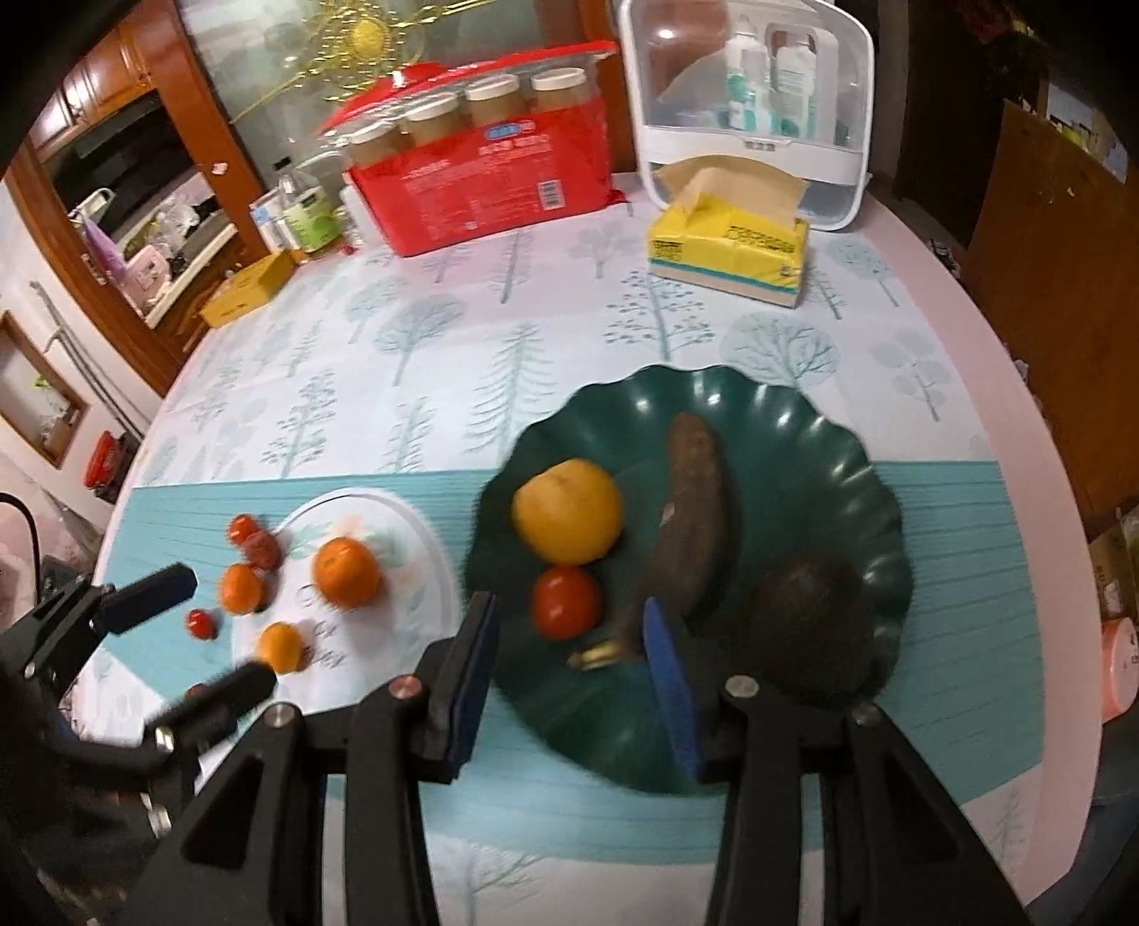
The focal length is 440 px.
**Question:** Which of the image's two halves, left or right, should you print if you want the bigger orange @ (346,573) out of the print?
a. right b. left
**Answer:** a

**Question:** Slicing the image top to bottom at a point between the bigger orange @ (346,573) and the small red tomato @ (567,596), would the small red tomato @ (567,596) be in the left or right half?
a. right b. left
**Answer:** a

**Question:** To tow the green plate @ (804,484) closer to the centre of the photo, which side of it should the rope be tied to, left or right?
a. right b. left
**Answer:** b

